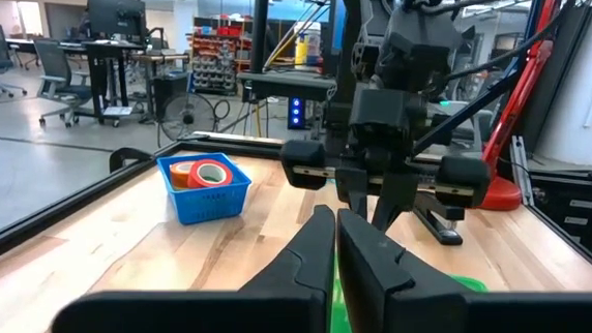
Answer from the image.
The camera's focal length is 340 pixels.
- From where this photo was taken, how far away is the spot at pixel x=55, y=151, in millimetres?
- 2736 mm.
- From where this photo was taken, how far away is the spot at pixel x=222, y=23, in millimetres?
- 3551 mm.
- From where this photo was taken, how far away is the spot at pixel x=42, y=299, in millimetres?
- 325 mm.
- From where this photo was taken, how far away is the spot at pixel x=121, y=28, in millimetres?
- 3103 mm.
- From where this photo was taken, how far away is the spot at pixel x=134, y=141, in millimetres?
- 3061 mm.
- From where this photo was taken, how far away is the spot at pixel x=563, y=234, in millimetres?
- 479 mm.
